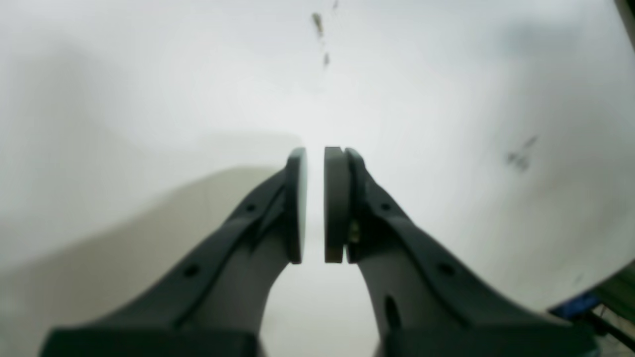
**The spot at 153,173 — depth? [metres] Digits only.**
0.144

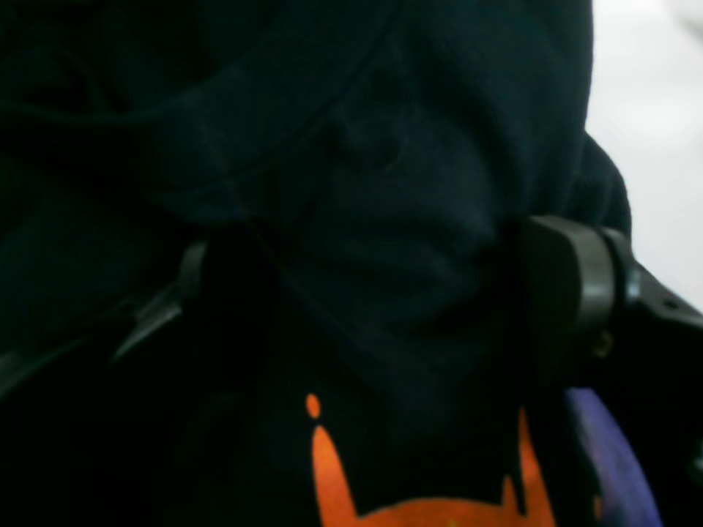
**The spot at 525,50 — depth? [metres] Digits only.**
0.100

